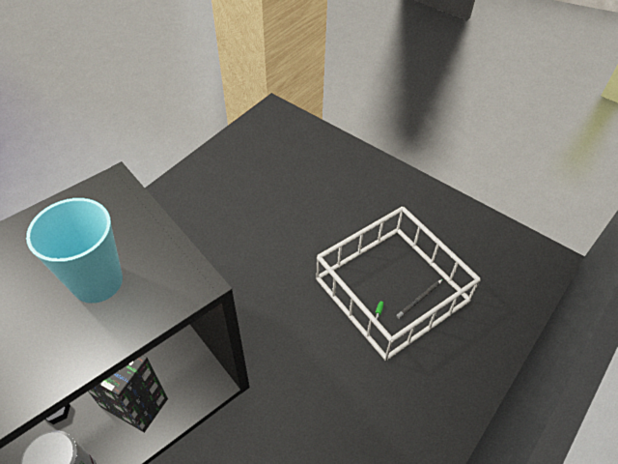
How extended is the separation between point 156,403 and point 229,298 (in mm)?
295

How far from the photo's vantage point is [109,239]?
0.613 meters

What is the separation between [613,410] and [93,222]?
67.32 inches

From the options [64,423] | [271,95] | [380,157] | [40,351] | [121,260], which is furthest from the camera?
[271,95]

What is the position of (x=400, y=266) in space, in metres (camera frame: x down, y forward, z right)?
(0.070, 1.104, 0.186)

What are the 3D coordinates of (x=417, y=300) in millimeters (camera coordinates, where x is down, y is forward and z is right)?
(131, 1045, 210)

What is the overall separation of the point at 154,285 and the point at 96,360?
0.113 meters

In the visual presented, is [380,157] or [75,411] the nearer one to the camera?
[75,411]

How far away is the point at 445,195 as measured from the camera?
1.225m

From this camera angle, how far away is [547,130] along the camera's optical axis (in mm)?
2521

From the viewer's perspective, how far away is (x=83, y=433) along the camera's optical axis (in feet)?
2.860

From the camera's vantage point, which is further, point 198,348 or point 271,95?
point 271,95

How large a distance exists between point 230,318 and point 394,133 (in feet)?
6.264

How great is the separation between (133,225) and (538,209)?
188.8cm

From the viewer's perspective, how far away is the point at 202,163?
127.6cm

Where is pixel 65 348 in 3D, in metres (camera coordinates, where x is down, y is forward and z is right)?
(0.136, 0.635, -0.286)

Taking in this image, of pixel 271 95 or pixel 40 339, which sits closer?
pixel 40 339

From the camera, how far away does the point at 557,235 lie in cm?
213.7

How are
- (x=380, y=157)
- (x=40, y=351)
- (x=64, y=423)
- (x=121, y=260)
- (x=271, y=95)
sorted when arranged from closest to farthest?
(x=40, y=351) → (x=121, y=260) → (x=64, y=423) → (x=380, y=157) → (x=271, y=95)

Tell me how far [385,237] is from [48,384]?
2.348ft

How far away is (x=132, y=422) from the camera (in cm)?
85.6

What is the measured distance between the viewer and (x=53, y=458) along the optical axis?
743 millimetres

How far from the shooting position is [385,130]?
2.504m
